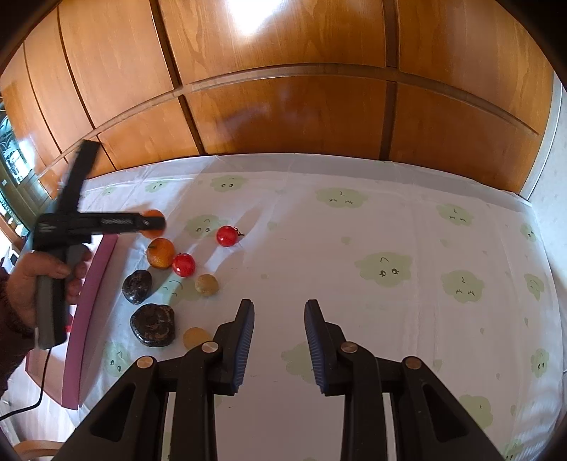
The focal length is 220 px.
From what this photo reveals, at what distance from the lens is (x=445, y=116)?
0.769ft

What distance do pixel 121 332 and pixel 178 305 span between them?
9.2 cm

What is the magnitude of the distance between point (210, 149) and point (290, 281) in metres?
0.363

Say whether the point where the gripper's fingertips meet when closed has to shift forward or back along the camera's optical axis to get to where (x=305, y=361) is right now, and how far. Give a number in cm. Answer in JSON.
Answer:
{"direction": "forward", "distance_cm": 4.3}

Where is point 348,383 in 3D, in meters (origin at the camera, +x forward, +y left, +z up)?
(0.062, -0.024, -0.047)

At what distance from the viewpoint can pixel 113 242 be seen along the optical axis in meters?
0.285

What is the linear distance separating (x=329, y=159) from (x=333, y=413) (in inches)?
13.98

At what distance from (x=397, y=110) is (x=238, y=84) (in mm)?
274

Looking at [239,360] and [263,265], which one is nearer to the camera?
[239,360]

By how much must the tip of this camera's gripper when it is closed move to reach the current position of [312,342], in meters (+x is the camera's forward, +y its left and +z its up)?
(-0.038, -0.014, -0.007)

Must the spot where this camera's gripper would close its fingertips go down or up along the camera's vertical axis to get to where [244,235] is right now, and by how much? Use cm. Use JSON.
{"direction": "up", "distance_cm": 5.1}

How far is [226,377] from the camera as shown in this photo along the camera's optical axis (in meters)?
0.065

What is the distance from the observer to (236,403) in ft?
0.501

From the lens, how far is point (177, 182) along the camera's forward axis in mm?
368

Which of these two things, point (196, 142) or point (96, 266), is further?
point (196, 142)

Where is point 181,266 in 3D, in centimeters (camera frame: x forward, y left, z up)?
(23.1, 11.2, -2.2)

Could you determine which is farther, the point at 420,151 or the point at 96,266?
the point at 420,151

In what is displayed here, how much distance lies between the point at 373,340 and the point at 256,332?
0.110m

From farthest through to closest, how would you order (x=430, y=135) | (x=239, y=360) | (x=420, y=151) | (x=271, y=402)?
(x=420, y=151), (x=430, y=135), (x=271, y=402), (x=239, y=360)

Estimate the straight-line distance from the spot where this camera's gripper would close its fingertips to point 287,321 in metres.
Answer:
0.076

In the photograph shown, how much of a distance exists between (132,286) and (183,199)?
17.5cm

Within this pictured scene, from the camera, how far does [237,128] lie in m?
0.375

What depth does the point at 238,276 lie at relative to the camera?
23.4 centimetres

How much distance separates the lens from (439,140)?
0.273 meters

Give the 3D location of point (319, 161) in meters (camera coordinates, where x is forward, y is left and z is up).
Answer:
(0.341, -0.068, 0.144)

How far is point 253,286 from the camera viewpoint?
22.5 centimetres

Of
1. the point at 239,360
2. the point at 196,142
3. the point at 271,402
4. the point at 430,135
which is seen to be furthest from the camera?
the point at 196,142
